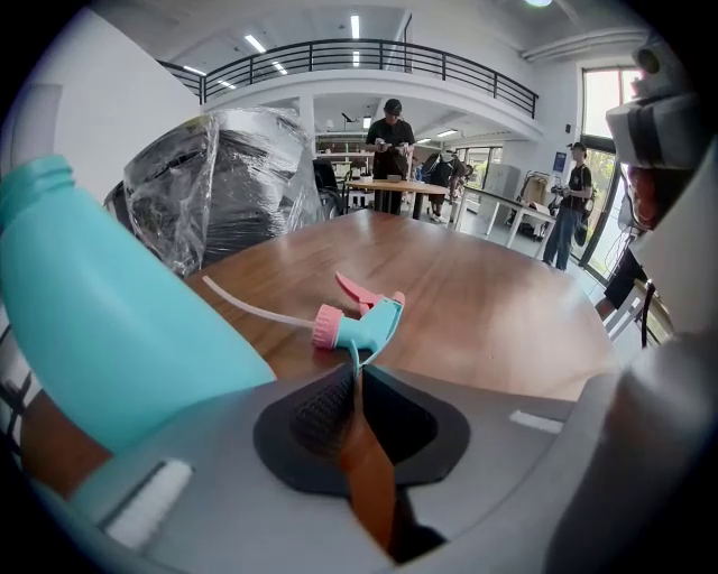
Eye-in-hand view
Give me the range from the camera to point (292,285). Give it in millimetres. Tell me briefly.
The camera sees point (292,285) at a depth of 188 millimetres.

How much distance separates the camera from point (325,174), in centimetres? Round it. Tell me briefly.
In camera coordinates, point (325,174) has a depth of 116 centimetres.

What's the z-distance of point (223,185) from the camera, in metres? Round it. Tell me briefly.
Point (223,185) lies at roughly 0.30 metres from the camera.

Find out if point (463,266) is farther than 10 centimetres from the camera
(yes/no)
Yes.

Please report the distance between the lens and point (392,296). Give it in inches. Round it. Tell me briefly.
The range from the camera to point (392,296) is 7 inches.

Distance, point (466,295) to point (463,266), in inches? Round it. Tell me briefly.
The distance of point (466,295) from point (463,266) is about 3 inches.

